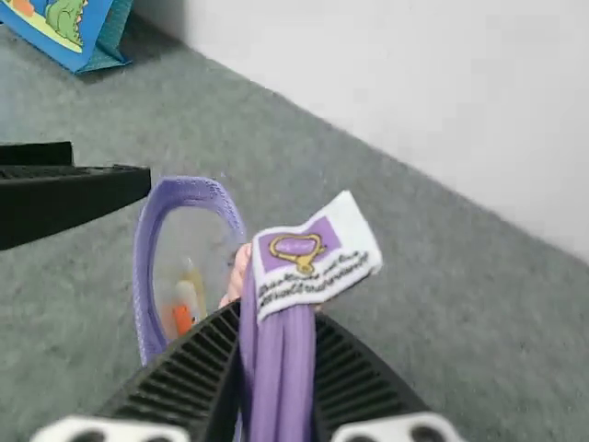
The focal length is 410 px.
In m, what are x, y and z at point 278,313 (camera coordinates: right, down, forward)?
(-0.006, 0.021, 0.096)

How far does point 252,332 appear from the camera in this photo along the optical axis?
98 mm

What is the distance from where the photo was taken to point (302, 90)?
545 millimetres

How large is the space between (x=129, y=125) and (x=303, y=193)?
0.220m

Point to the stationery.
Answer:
(185, 308)

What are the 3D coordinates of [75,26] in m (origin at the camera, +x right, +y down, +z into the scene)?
(-0.282, -0.241, 0.513)

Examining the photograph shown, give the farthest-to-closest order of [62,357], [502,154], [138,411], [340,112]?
[340,112] > [502,154] > [62,357] > [138,411]

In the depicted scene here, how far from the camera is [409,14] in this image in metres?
0.414

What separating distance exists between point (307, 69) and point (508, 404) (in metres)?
0.419

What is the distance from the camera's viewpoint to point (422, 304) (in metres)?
0.396

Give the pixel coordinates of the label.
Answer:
(308, 259)

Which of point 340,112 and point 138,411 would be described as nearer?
point 138,411

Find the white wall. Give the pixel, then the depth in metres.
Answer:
[414,83], 0.453 metres

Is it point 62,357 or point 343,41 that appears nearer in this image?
point 62,357

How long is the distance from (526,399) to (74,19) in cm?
64.1

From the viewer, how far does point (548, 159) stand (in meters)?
0.419

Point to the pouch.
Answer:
[148,267]

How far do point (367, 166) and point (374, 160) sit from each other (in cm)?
1.4

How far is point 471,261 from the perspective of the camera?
435 millimetres

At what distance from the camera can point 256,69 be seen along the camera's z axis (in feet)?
1.868

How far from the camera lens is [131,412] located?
0.251 feet
